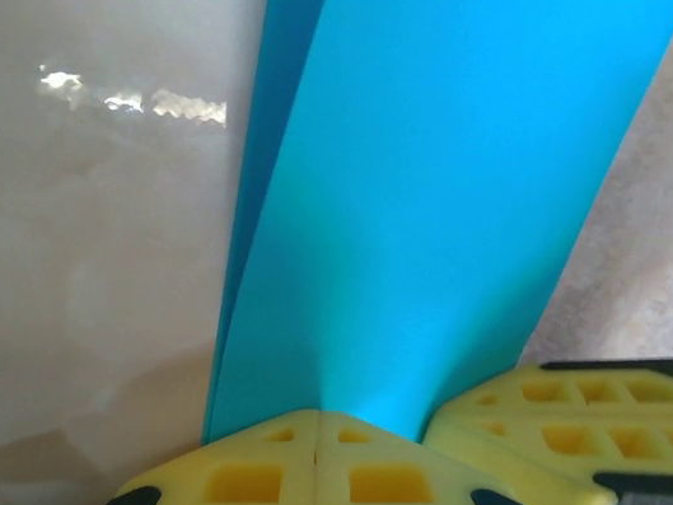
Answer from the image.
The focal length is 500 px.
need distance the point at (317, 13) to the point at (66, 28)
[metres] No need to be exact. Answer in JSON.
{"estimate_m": 0.03}
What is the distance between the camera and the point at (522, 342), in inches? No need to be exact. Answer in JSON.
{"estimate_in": 6}
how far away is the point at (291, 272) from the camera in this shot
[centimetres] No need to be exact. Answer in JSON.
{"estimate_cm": 8}
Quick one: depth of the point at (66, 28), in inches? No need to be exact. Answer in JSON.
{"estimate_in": 2}
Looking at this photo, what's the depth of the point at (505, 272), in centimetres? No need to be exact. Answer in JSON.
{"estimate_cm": 12}
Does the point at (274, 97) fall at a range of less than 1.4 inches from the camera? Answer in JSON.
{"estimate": false}
